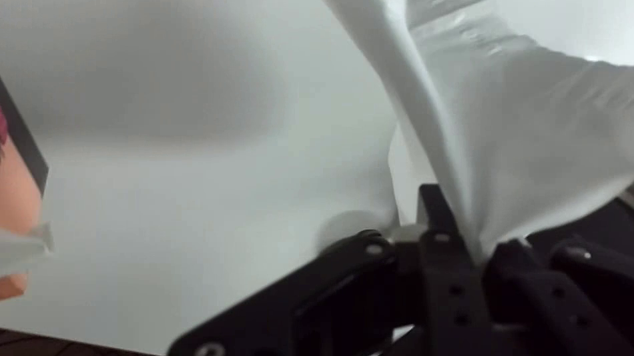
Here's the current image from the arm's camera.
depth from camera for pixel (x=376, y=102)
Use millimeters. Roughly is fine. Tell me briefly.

440 mm, roughly.

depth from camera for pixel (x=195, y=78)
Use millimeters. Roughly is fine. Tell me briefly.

382 mm, roughly.

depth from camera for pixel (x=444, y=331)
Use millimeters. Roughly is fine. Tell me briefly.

84 mm, roughly.

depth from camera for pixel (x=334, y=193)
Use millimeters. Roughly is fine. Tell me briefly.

506 mm, roughly.

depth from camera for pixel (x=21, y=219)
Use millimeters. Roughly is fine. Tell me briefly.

323 mm, roughly.

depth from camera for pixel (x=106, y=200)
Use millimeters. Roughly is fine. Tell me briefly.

436 mm, roughly.

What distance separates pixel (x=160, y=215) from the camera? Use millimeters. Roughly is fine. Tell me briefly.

Its depth is about 463 mm.

